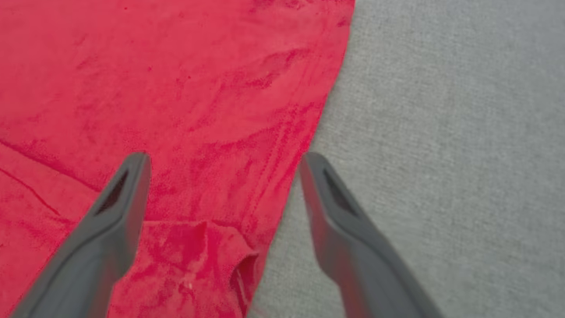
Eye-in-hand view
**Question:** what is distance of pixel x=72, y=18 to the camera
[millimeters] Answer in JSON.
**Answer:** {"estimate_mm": 223}

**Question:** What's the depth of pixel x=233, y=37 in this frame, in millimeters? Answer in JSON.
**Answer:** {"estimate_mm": 231}

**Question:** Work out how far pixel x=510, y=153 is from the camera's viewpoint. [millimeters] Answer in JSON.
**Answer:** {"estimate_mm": 224}

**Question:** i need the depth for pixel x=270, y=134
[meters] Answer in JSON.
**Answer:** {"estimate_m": 0.202}

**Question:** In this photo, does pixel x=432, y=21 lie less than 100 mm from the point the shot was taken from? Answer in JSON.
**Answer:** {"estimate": false}

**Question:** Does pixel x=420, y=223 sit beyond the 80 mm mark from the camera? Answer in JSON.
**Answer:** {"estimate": true}

